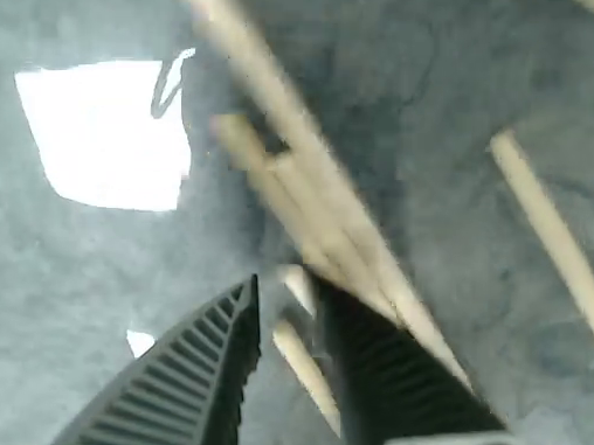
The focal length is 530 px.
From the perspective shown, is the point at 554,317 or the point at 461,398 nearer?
the point at 461,398

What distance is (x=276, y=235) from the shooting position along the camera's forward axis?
4.64 inches

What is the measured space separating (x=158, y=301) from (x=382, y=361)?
2.39 inches

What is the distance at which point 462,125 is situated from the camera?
0.330ft

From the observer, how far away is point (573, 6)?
87 mm

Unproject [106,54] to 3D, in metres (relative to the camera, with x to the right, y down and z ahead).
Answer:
(-0.034, -0.030, 0.095)

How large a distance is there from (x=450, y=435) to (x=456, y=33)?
0.214 ft

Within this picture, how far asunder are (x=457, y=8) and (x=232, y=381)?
0.256 feet

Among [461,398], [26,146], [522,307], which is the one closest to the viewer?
[461,398]

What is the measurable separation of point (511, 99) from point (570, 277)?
4.8 cm

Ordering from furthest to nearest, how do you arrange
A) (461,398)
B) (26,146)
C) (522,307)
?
1. (522,307)
2. (26,146)
3. (461,398)

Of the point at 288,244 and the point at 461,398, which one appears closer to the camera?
the point at 461,398

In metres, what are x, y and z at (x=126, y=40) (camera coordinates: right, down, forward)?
(-0.030, -0.032, 0.093)

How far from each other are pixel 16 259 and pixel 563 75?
0.401 feet

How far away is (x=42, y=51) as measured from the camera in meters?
0.095

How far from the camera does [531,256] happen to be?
0.119m

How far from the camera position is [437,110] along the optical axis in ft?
0.325

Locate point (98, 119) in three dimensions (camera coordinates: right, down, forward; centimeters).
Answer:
(-3.9, -2.0, 10.3)

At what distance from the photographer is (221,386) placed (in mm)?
95

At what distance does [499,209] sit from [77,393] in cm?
12.5

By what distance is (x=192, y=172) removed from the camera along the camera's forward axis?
10.9cm

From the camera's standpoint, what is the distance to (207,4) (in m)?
0.089
